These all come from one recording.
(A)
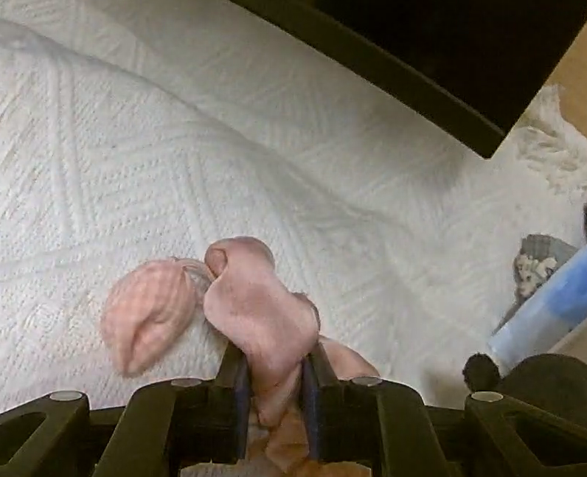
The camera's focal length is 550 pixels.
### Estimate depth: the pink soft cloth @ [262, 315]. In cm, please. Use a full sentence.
The pink soft cloth @ [262, 315] appears at a camera distance of 12.3 centimeters.

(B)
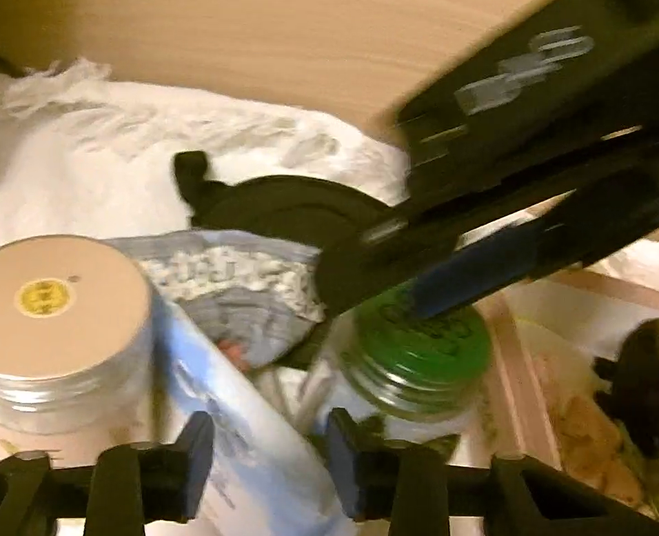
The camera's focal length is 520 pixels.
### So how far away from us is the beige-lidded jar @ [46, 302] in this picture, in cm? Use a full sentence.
In camera coordinates, the beige-lidded jar @ [46, 302] has a depth of 13.5 centimeters.

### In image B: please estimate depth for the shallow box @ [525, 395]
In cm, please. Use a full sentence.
From the lens, the shallow box @ [525, 395] is about 20.1 centimeters away.

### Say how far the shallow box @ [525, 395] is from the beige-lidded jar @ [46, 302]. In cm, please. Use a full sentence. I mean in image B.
As the crow flies, the shallow box @ [525, 395] to the beige-lidded jar @ [46, 302] is 18.9 centimeters.

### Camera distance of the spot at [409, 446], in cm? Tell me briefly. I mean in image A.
The depth of the spot at [409, 446] is 7.7 centimeters.

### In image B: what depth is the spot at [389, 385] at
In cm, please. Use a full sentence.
The range from the camera to the spot at [389, 385] is 16.5 centimeters.

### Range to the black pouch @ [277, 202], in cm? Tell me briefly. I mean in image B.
The depth of the black pouch @ [277, 202] is 24.9 centimeters.

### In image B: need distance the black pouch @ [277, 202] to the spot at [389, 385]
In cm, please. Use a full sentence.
The direct distance between the black pouch @ [277, 202] and the spot at [389, 385] works out to 12.0 centimeters.

